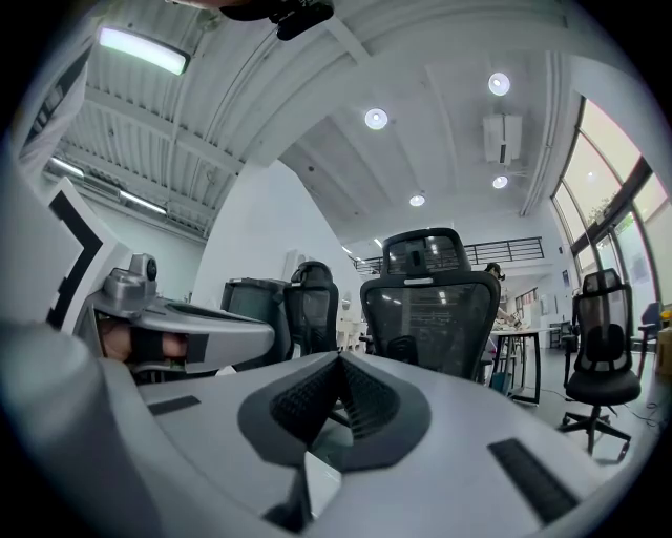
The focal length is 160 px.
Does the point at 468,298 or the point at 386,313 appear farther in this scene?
the point at 386,313

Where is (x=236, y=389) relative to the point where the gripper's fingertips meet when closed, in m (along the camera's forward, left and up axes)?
(-0.054, 0.036, 0.003)

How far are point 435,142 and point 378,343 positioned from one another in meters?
5.143

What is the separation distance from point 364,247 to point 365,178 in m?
3.100

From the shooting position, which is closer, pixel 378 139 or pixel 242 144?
pixel 242 144

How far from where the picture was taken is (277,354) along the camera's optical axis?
1.058 meters

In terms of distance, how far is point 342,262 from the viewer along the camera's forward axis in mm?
4041

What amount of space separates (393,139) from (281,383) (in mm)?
5138

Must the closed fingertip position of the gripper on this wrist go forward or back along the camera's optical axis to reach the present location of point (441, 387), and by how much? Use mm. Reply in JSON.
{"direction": "back", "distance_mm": 53}

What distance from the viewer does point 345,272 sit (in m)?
4.054

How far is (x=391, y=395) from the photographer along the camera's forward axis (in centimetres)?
5.9

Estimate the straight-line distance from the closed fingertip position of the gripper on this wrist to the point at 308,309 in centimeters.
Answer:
83.9

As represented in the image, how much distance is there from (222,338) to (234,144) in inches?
99.22

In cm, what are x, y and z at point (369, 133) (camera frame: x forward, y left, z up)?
(337.1, -83.7, 366.2)

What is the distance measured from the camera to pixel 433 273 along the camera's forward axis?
0.460 meters

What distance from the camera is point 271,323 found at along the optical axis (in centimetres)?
107.6

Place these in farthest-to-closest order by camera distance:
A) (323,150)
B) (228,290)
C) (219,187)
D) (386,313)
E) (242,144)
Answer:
(323,150)
(219,187)
(242,144)
(228,290)
(386,313)

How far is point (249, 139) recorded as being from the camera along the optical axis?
1448mm

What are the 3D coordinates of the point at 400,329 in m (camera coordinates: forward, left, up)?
(0.583, -0.249, -0.223)

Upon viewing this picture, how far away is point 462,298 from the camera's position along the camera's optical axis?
1.406 ft

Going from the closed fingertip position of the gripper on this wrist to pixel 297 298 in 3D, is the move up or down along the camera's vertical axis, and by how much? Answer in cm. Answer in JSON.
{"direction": "down", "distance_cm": 11.0}

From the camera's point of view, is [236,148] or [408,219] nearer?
[236,148]

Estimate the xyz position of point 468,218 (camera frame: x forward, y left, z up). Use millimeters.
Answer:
(4569, -4695, 1959)

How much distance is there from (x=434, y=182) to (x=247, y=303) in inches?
232.89

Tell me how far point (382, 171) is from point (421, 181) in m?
1.323

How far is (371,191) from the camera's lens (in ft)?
17.128

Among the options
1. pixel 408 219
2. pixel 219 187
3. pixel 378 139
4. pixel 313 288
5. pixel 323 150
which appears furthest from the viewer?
pixel 408 219
